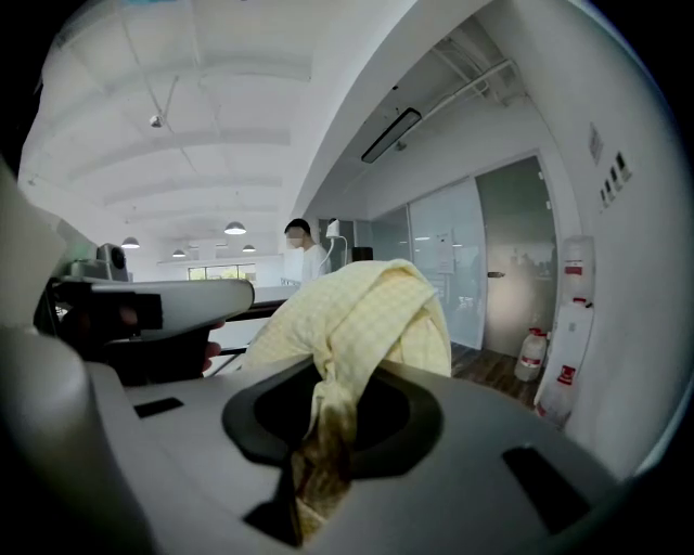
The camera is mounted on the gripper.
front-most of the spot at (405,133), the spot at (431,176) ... spot at (405,133)
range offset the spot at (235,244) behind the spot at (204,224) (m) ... 1.11
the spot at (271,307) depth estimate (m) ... 0.74
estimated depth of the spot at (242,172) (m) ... 2.97
